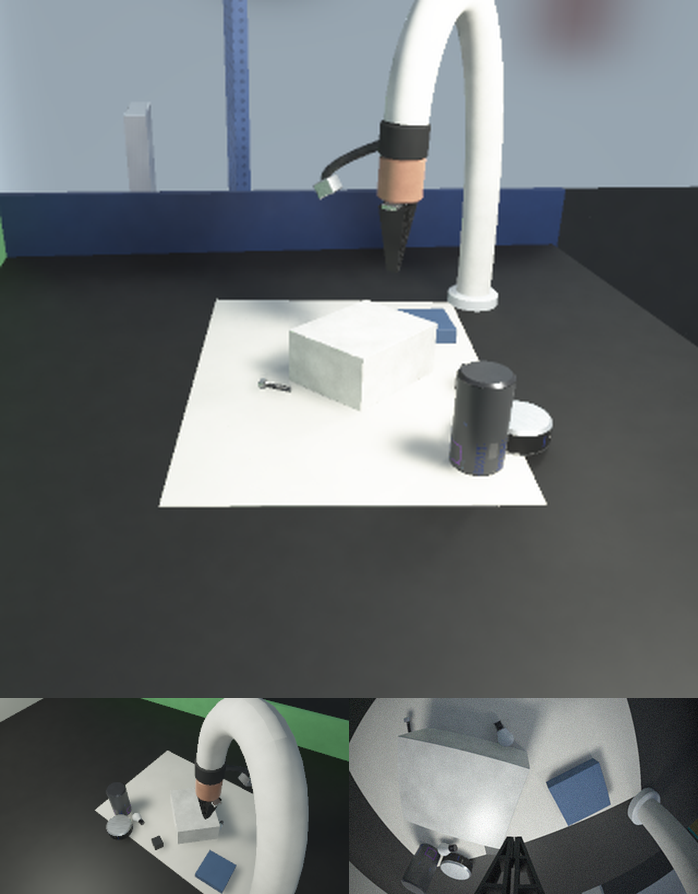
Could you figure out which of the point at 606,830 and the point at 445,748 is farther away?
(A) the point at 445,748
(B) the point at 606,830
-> B
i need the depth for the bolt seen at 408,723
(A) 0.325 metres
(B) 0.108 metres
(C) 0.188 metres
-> C
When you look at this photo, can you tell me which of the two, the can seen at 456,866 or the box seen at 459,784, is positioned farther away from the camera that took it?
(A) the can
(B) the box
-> A
